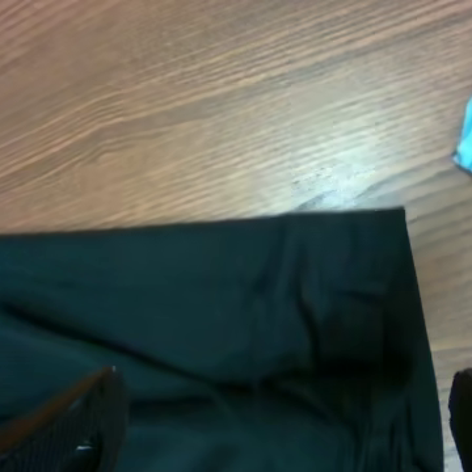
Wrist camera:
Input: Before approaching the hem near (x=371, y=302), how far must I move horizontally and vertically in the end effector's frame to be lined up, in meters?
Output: 0.057 m to the right, 0.092 m down.
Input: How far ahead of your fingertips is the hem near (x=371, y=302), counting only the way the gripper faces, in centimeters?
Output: 17.4 cm.
